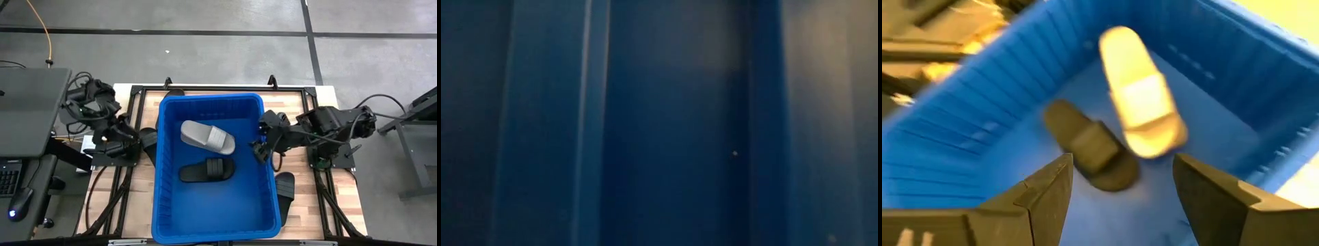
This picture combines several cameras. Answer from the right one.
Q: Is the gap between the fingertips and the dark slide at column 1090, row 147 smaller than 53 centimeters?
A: yes
